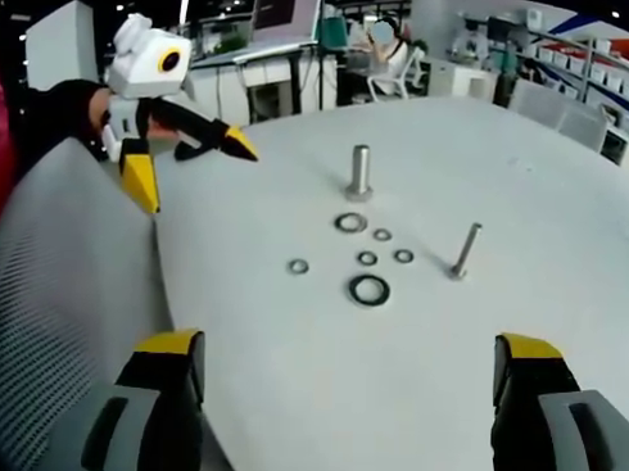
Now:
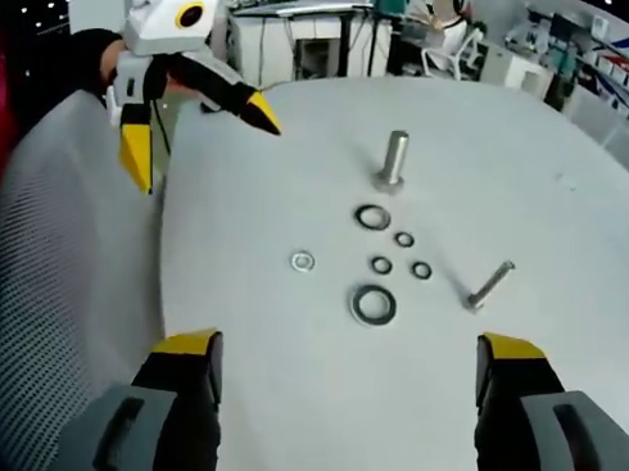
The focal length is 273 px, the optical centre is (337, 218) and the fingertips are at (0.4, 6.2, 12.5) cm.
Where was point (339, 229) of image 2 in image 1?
[323, 236]
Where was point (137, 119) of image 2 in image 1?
[138, 151]
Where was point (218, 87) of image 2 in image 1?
[197, 126]
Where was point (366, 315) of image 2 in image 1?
[363, 299]
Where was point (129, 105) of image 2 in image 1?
[127, 140]
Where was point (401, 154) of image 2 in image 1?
[365, 166]
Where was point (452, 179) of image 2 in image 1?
[415, 181]
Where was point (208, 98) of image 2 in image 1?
[189, 136]
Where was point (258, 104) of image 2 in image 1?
[236, 136]
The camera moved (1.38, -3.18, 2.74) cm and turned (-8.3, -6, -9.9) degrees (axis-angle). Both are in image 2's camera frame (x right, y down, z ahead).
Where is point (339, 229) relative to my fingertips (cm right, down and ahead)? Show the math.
Match in image 1: (323, 236)
Lens distortion: small
With the camera's turn undone = (323, 236) rotated by (8.3, 6, 9.9) degrees = (352, 196)
Shift in y = 196 - 229 = -33 px
Pixels from centre = 196 - 218 = -22 px
Depth = (focal length * move down - pixels from centre * move ahead) / shift = (273 * (-3.18) - (-22) * 2.74) / (-33) = (-868.14 - (-60.28)) / (-33) = -807.86 / (-33) = 24.5 cm
Right of the camera = (x - centre x) * depth / focal length = (339 - 337) * 24.5 / 273 = 0.2 cm
Down from the camera = (y - centre y) * depth / focal length = (229 - 218) * 24.5 / 273 = 1.0 cm
Offset = (right, down, depth) - fingertips = (0.2, 1.0, 24.5) - (0.4, 6.2, 12.5) = (-0.2, -5.2, 12.0) cm
Would closing now pinch that exact spot? no
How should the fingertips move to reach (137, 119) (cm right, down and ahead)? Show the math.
Match in image 1: (138, 151)
Lens distortion: too large to triangulate
Depth by eye ≈ 14.2 cm
Right of the camera ≈ -13.8 cm
Down from the camera ≈ -6.8 cm
Offset = (right, down, depth) - fingertips = (-13.8, -6.8, 14.2) - (0.4, 6.2, 12.5) = (-14.2, -13.0, 1.7) cm
Would closing now pinch that exact spot? no
